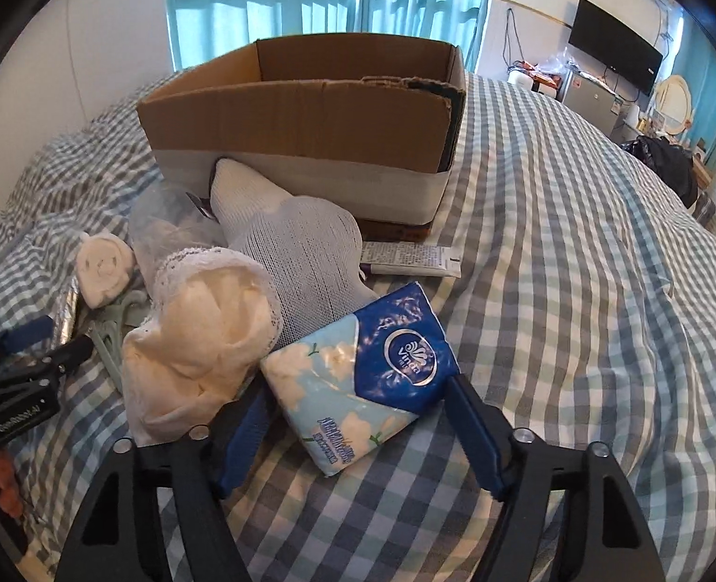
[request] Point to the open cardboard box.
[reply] (306,121)
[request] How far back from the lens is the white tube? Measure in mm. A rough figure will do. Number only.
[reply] 166
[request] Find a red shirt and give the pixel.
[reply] No red shirt in this image.
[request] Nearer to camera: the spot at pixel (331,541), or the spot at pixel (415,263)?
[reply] spot at pixel (331,541)
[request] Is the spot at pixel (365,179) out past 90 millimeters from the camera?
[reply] Yep.
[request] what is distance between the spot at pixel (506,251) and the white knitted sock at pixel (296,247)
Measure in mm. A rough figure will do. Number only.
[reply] 128
